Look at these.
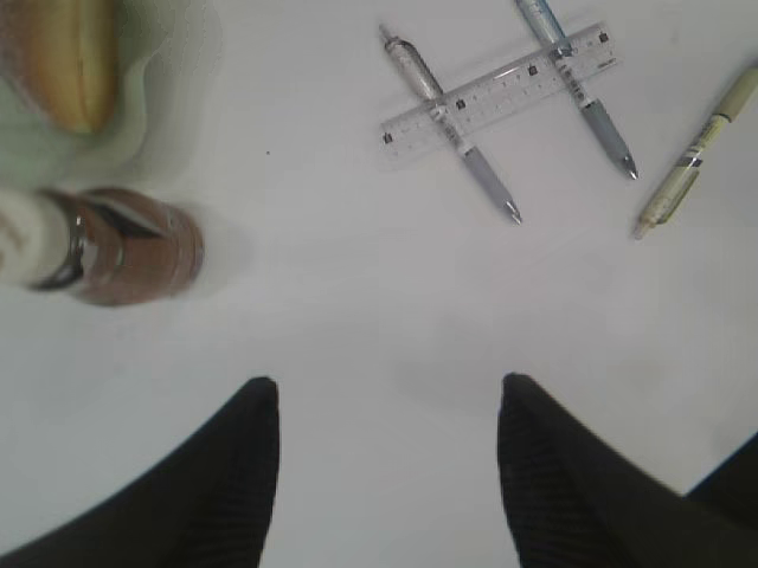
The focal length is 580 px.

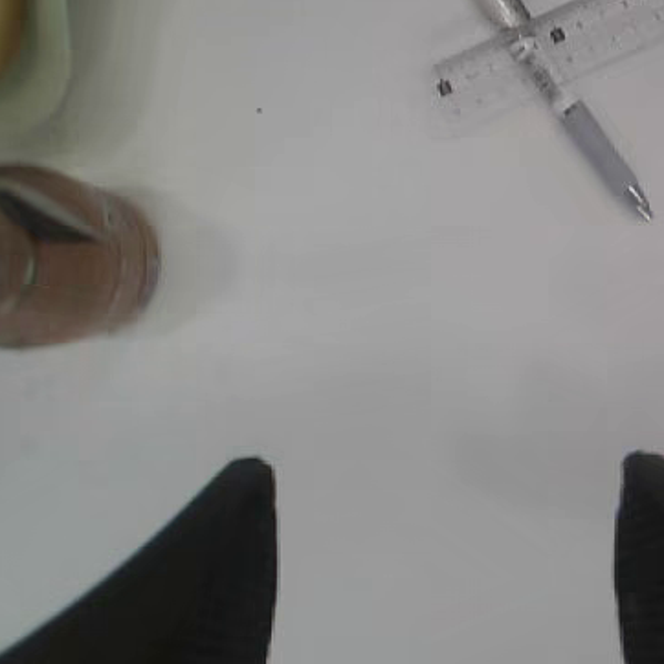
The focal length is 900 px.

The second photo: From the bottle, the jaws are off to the right as seen in the photo.
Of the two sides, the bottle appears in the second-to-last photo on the left.
